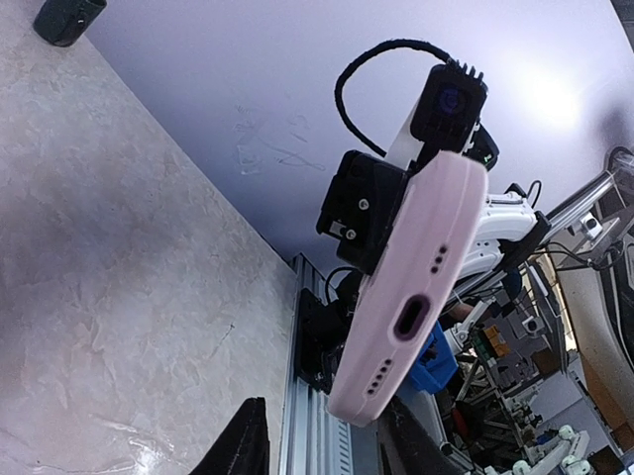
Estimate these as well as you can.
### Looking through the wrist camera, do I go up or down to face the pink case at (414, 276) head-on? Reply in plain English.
Per the wrist feed, pointing the jaws at the pink case at (414, 276) needs a move up.

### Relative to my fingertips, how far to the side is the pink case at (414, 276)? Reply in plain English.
The lateral offset of the pink case at (414, 276) from the gripper fingertips is 19 mm to the right.

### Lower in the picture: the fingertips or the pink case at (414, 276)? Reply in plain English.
In the picture, the fingertips appear lower than the pink case at (414, 276).

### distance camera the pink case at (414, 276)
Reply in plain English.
Looking through the camera, the pink case at (414, 276) is about 72 mm away.

